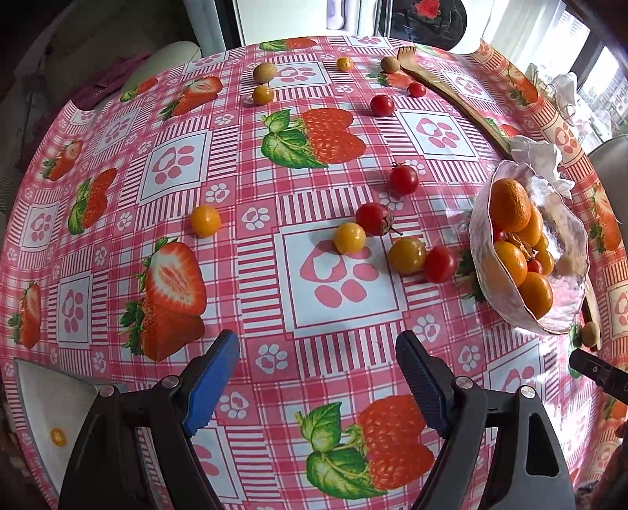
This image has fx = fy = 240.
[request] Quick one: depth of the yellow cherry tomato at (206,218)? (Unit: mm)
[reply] 144 mm
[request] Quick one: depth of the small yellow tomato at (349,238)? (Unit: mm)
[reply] 141 mm
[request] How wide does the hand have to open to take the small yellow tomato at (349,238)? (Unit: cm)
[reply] 1.9 cm
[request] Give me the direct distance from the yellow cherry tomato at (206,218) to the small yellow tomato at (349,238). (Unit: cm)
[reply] 9.3 cm
